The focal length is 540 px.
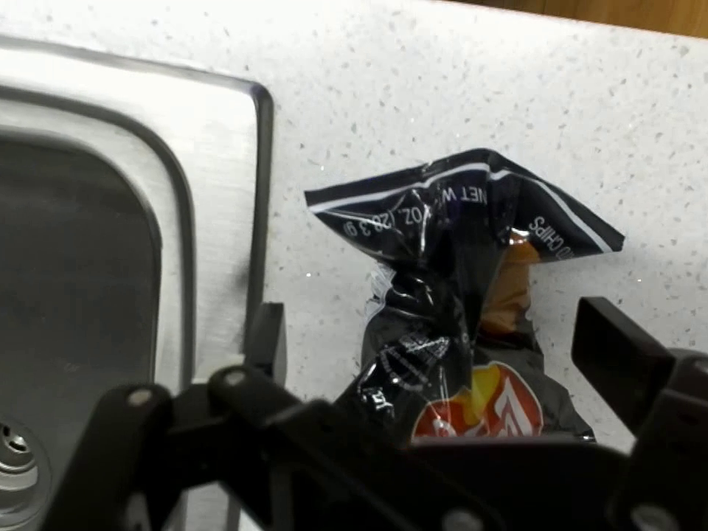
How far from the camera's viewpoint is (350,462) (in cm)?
8.2

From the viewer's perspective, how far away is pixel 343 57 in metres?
0.228

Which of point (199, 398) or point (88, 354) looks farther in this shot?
point (88, 354)

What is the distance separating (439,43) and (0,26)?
0.187 metres

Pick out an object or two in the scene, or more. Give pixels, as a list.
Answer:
- packet (434,287)

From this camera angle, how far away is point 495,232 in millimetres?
188

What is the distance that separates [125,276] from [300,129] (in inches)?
8.42

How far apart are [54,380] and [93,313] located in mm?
68

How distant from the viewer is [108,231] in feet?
1.218

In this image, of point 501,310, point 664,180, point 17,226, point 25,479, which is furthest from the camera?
point 25,479

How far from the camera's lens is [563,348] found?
0.265 m

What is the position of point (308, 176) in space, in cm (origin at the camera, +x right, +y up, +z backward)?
(-2.1, 4.0, -24.1)

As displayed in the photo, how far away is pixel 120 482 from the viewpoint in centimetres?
8.2

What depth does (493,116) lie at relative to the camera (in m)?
0.235

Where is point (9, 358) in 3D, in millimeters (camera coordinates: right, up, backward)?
(-264, -71, -401)

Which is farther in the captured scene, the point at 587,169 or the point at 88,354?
the point at 88,354

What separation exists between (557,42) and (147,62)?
173 millimetres

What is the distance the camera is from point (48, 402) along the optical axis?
0.413 metres
